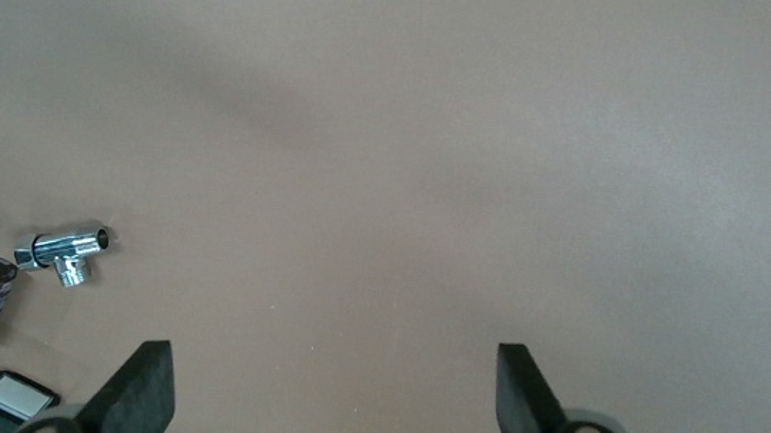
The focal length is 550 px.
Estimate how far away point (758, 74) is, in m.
0.355
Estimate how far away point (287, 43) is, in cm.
36.1
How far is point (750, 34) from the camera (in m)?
0.350
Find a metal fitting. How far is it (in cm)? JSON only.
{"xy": [66, 251], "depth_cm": 37.4}
